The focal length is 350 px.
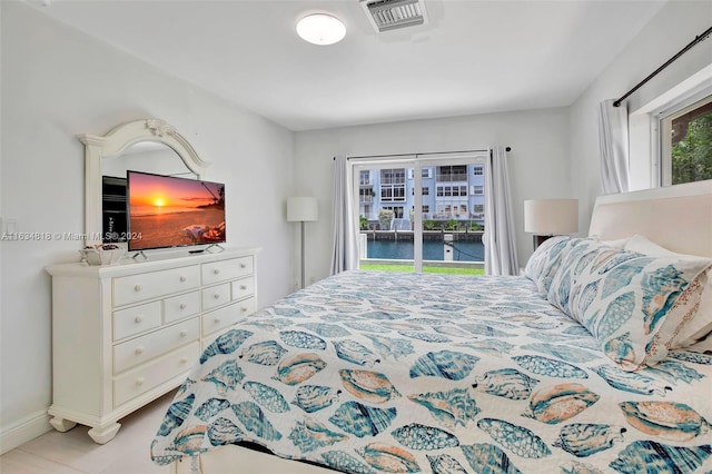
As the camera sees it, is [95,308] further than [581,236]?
No

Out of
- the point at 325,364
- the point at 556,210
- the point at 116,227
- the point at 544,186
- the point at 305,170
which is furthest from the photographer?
the point at 305,170

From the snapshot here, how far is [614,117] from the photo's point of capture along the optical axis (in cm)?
261

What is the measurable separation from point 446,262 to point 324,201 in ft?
6.16

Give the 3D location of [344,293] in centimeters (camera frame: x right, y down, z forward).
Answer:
(-8, 36, 224)

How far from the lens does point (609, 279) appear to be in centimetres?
135

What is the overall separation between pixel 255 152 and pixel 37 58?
2.19 m

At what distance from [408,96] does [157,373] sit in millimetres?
3275

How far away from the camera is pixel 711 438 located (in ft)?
3.05

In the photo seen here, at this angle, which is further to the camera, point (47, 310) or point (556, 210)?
point (556, 210)

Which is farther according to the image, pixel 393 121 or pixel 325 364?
pixel 393 121

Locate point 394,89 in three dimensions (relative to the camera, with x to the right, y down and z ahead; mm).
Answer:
(375, -1441, 3395)

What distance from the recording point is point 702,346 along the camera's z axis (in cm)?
119

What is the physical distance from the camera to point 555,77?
3154 millimetres

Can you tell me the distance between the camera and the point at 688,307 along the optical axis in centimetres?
114

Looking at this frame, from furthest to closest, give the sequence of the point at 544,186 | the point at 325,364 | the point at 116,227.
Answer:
the point at 544,186 → the point at 116,227 → the point at 325,364

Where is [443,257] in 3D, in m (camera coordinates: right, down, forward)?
(1.14, 0.27, 4.55)

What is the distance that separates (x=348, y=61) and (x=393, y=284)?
1.81 meters

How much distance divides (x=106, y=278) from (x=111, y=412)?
79 centimetres

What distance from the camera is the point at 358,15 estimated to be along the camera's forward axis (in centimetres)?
219

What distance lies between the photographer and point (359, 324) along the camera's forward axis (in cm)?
159

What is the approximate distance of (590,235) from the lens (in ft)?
8.38

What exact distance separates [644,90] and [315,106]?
9.48 ft
